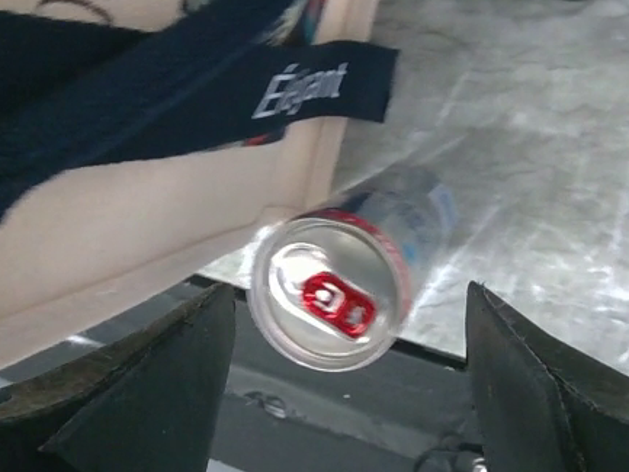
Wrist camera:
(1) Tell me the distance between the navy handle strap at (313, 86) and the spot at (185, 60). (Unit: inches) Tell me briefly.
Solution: Looks like 4.4 inches.
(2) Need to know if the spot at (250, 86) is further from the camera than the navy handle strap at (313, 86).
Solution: no
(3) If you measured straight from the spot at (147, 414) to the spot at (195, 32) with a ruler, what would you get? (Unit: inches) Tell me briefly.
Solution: It comes to 3.2 inches.
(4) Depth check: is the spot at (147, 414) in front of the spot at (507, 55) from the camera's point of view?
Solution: yes
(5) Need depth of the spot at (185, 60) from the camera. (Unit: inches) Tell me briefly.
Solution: Looks like 4.9 inches.
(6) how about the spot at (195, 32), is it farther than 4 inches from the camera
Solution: yes
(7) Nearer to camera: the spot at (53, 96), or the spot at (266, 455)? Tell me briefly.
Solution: The spot at (53, 96) is in front.
